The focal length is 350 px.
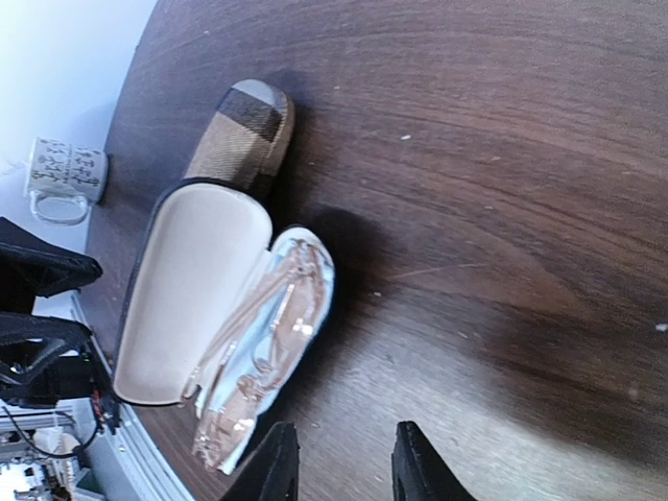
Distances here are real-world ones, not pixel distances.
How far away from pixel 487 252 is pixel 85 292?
0.589m

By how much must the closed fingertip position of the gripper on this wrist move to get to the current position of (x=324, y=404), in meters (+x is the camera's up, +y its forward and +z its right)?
(-0.024, 0.075, -0.009)

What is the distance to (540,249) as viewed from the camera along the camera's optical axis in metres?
0.115

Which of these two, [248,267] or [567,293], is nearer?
[567,293]

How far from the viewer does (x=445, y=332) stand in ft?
0.441

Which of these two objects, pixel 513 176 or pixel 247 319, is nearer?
pixel 513 176

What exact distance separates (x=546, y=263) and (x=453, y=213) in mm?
42

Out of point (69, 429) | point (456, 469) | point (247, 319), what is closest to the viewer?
point (456, 469)

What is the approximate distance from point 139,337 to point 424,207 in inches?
6.24

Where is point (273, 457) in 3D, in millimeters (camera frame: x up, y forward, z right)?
(-49, 72, -15)

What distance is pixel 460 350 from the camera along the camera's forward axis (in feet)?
0.425

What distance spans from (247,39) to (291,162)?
0.434ft

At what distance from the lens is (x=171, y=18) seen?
0.367 metres

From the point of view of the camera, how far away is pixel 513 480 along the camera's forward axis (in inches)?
4.26

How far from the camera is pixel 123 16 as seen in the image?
44.2 centimetres

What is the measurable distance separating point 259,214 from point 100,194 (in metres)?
0.414

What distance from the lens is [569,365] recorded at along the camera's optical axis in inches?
4.08

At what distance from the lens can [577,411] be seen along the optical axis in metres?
0.099

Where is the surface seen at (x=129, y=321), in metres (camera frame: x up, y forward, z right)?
(-0.038, 0.158, -0.107)

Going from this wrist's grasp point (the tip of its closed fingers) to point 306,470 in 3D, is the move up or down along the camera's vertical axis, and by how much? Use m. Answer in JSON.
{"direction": "down", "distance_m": 0.069}

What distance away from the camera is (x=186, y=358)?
0.620 ft

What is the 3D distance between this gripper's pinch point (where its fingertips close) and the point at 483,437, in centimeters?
6.5

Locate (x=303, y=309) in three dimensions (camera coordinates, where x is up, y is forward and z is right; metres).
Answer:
(-0.026, 0.149, -0.015)

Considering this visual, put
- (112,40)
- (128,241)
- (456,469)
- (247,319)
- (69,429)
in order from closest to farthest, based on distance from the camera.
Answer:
(456,469) → (247,319) → (128,241) → (112,40) → (69,429)

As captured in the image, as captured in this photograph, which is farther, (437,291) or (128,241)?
(128,241)

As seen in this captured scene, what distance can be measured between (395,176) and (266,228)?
0.211ft

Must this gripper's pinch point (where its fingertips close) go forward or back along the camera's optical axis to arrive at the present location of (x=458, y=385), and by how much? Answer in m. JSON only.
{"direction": "forward", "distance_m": 0.036}
